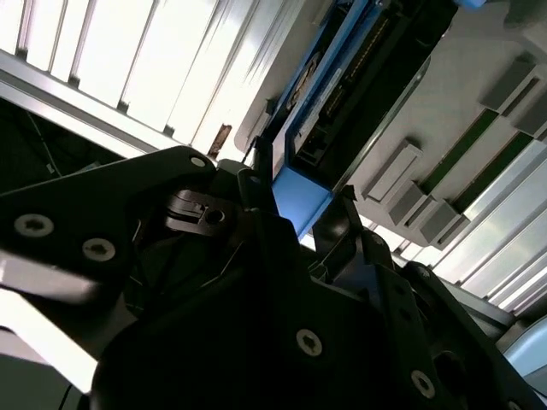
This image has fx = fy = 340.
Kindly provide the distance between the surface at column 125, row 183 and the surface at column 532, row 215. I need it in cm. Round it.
35
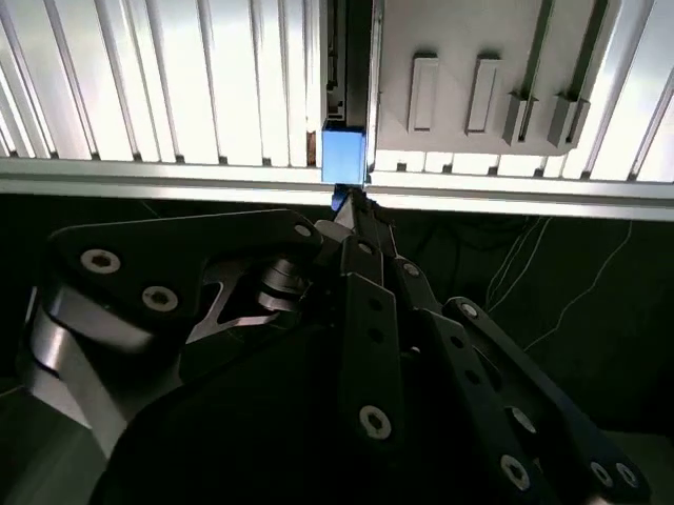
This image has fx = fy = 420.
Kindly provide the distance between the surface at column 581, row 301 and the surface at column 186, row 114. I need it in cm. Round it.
151
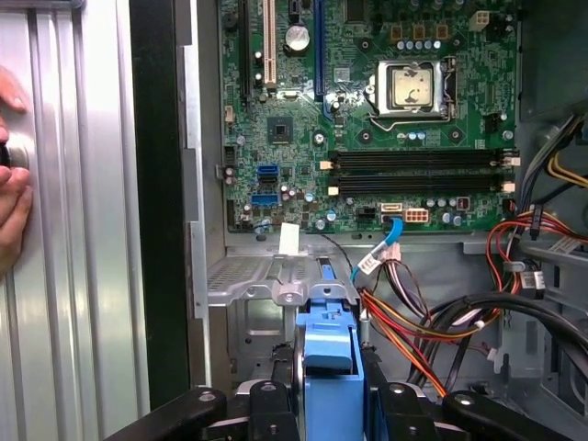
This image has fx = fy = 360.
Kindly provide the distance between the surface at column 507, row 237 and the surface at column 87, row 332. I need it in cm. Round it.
39
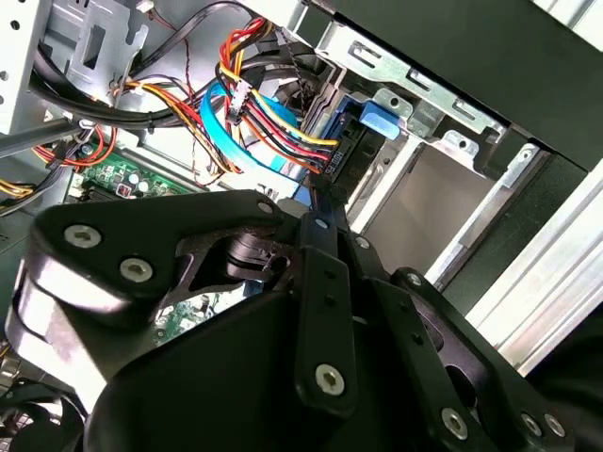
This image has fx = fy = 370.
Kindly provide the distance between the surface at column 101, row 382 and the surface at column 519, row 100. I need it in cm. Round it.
16
